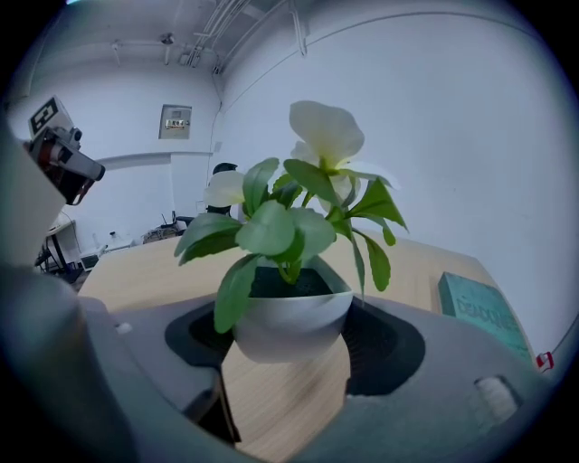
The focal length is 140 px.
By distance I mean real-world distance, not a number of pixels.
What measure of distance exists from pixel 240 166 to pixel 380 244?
59.59 inches

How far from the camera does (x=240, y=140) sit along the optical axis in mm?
1325

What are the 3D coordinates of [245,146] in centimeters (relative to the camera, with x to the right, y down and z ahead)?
(-46.0, -87.6, 127.1)

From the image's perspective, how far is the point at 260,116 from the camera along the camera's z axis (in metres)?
1.030

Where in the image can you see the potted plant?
(292, 311)

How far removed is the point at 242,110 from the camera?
1204mm

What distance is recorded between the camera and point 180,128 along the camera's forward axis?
1.364 meters

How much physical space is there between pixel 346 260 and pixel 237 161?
1584 millimetres

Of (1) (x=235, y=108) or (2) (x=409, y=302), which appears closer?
(2) (x=409, y=302)

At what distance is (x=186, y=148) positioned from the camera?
1524 millimetres

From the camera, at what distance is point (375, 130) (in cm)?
50.0

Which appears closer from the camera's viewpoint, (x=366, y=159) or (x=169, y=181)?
(x=366, y=159)

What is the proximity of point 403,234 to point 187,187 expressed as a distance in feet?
8.031

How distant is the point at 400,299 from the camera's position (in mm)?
197

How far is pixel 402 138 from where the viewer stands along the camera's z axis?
0.431 m

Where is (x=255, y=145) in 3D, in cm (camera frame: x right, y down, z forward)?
(-31.9, -79.5, 115.1)

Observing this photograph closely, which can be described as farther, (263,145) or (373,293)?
(263,145)

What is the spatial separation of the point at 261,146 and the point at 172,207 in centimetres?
162.4
